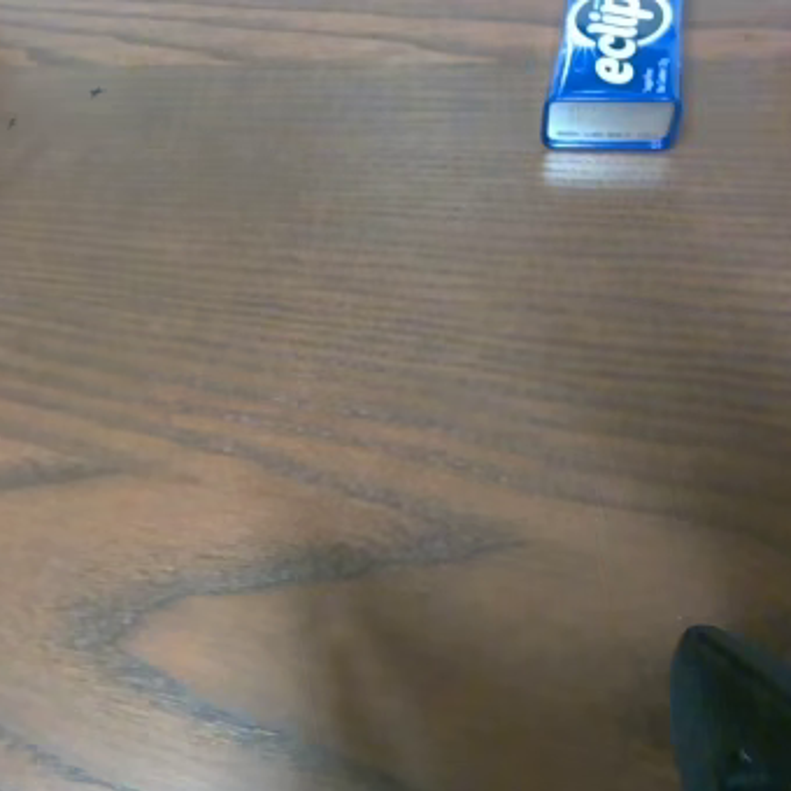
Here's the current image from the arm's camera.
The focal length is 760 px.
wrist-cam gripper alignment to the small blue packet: 10 cm to the right and 7 cm up.
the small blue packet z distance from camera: 22 cm.
